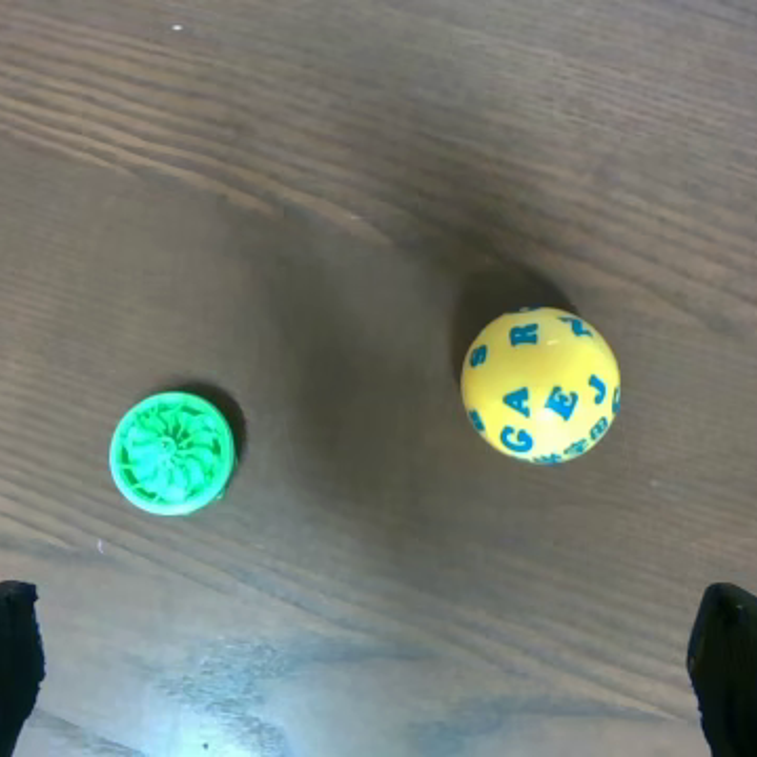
Suppose a pointer is wrongly resting on the green disc toy instead of the yellow lettered ball. To fix it, should it slide left or right in the picture?
A. right B. left

A

Should I advise someone starting from the green disc toy to search to the left in the image for the yellow lettered ball?
A. yes B. no

B

